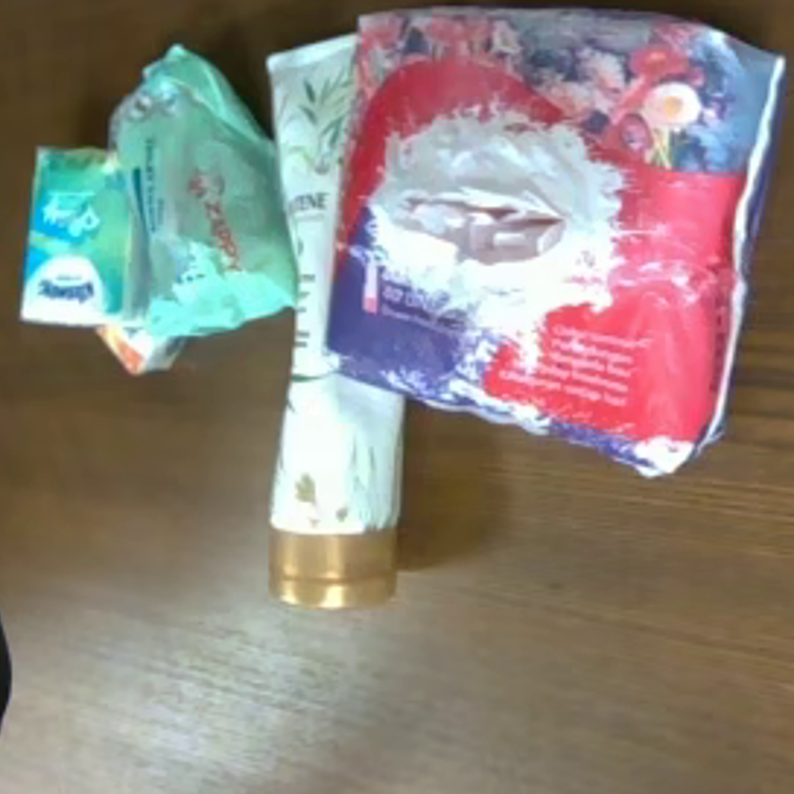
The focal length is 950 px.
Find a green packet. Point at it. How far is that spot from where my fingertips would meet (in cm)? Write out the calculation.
Where the fingertips would meet: at (468, 639), depth ≈ 9.5 cm
Green packet: at (197, 159), depth ≈ 37.4 cm
Ahead = object depth - fingertip depth = 37.4 - 9.5 = 27.9 cm
Right of the fingertips ≈ -10.8 cm
Down from the fingertips ≈ -8.7 cm
Distance = √(ahead² + right² + down²) = √(27.9² + (-10.8)² + (-8.7)²) = 31.2 cm
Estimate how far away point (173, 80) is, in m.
0.377
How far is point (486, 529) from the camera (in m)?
0.355
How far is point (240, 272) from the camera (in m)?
0.368
